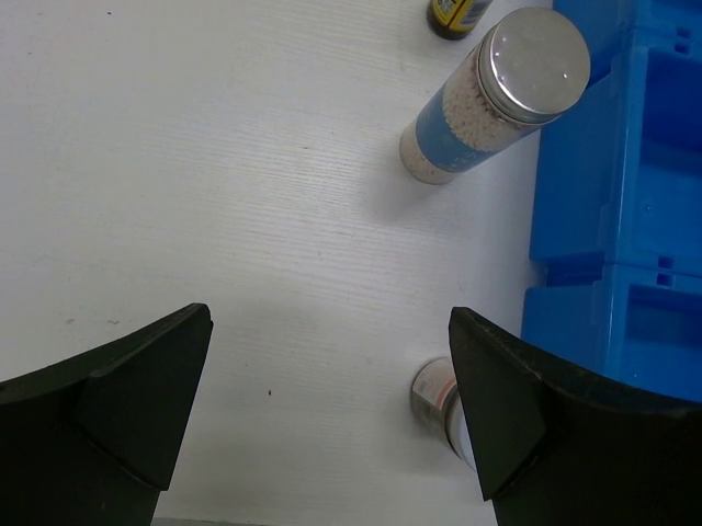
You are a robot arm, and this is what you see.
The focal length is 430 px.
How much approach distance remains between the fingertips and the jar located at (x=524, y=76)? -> 129 millimetres or so.
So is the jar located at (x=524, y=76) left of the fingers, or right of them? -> I'd say right.
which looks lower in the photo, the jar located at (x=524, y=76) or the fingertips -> The fingertips are lower in the photo.
